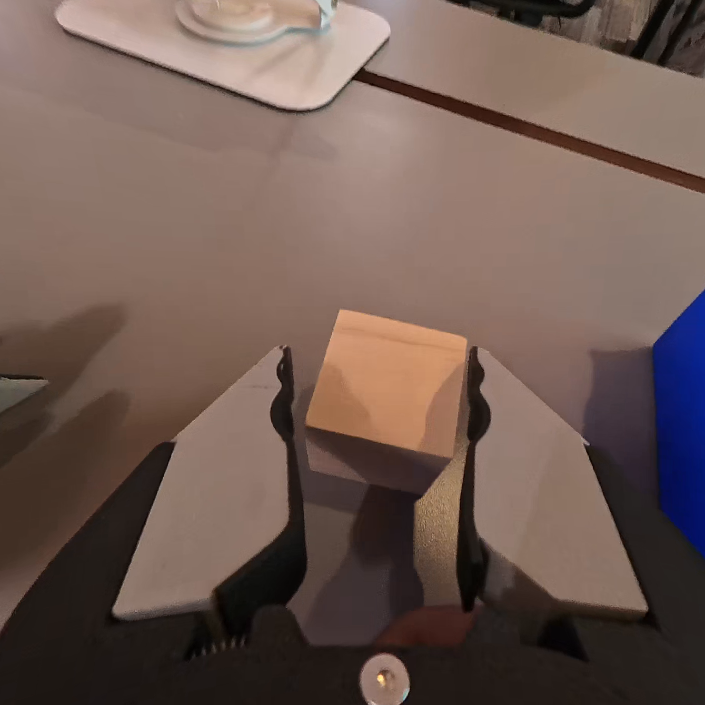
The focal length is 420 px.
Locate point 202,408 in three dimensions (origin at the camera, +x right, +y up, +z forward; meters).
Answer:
(-0.067, -0.027, 0.196)

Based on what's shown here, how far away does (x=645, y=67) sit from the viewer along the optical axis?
15.68 inches

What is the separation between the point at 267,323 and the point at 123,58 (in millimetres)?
264

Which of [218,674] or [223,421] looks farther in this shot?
[223,421]

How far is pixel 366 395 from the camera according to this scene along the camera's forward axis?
0.135 meters

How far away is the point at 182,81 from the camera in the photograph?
1.101 feet

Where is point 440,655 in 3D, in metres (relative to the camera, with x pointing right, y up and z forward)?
(0.011, -0.038, 0.049)

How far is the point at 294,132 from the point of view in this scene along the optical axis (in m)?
0.312

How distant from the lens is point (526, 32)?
0.416m

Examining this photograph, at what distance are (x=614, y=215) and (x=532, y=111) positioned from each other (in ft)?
0.390

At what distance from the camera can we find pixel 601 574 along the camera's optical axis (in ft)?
0.198

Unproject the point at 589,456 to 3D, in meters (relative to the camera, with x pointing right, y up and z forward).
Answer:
(0.050, -0.022, 0.084)

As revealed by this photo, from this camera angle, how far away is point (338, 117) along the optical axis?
0.324 m

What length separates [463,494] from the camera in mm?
77

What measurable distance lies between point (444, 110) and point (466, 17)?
159 millimetres

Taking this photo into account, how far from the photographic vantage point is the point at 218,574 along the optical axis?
6.4 centimetres

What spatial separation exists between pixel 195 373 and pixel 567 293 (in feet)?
0.685

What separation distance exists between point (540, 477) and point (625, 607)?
0.087 ft

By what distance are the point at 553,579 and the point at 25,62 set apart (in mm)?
442
